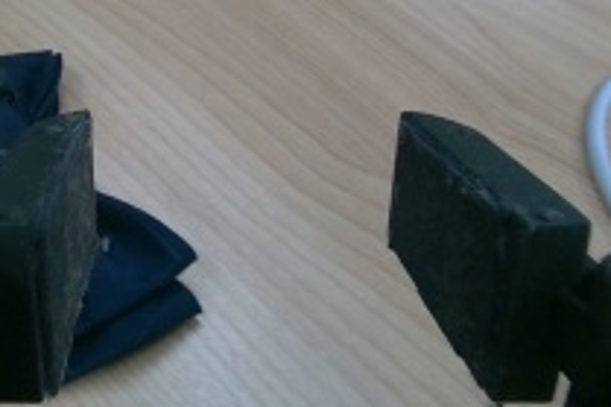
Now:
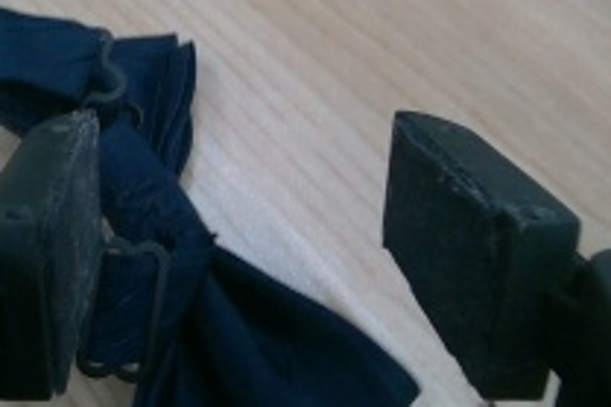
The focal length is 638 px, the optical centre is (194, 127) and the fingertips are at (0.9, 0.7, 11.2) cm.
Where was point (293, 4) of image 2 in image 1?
[141, 29]
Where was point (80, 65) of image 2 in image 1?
out of view
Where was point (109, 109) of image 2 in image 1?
out of view
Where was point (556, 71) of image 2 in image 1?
[326, 66]
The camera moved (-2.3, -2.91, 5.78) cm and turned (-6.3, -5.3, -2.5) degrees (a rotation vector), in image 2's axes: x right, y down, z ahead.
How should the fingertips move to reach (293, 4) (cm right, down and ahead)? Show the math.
In image 1: (141, 29)
Lens distortion: small
Without the rotation = (141, 29) rotated by (6.3, 5.3, 2.5) degrees = (206, -45)
Parallax in x = 206 − 293 = -87 px
Pixels from centre = 206 − 194 = 12 px
Depth = (focal length × move right − pixels from centre × move ahead) / parallax = (638 × (-2.3) − 12 × 5.78) / (-87) = (-1467.4 − 69.36) / (-87) = -1536.76 / (-87) = 17.7 cm
Right of the camera = (x − centre x) × depth / focal length = (293 − 194) × 17.7 / 638 = 2.7 cm
Down from the camera = (y − centre y) × depth / focal length = (4 − 127) × 17.7 / 638 = -3.4 cm
Offset = (right, down, depth) − fingertips = (2.7, -3.4, 17.7) − (0.9, 0.7, 11.2) = (1.8, -4.1, 6.5) cm
If I closed now, would that point be between the fingertips? no
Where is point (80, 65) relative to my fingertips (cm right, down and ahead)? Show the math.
In image 1: out of view, so can't triangulate
Estimated depth ≈ 14.4 cm
Right of the camera = (x − centre x) × depth / focal length = (80 − 194) × 14.4 / 638 = -2.6 cm
Down from the camera = (y − centre y) × depth / focal length = (65 − 127) × 14.4 / 638 = -1.4 cm
Offset = (right, down, depth) − fingertips = (-2.6, -1.4, 14.4) − (0.9, 0.7, 11.2) = (-3.5, -2.1, 3.2) cm
If I closed now, would that point be between the fingertips? no
